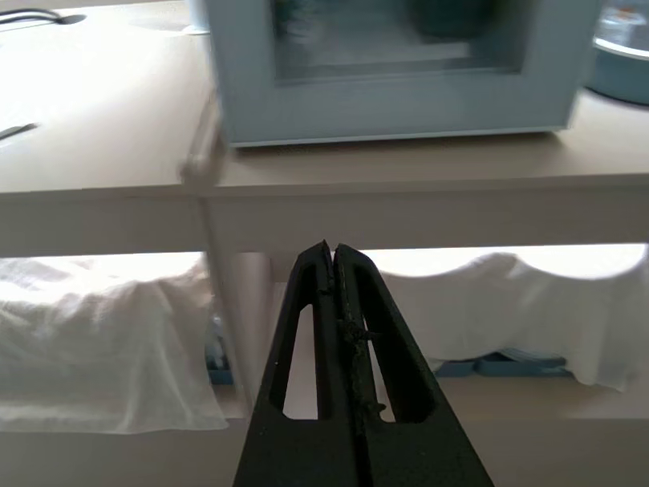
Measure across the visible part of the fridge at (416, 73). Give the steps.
True size ≈ 38.4 cm
Edges: (217, 73), (586, 73)
Size in pixels = 586 − 217 = 369 px
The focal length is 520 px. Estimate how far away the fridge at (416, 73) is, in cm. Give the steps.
Distance from the camera = focal length × true size / size in pixels = 520 × 38.4 / 369 = 54.1 cm
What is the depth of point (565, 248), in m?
0.82
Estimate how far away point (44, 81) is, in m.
0.82
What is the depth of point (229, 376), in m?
0.98
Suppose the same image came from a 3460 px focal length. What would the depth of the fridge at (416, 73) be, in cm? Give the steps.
Distance from the camera = focal length × true size / size in pixels = 3460 × 38.4 / 369 = 360.1 cm
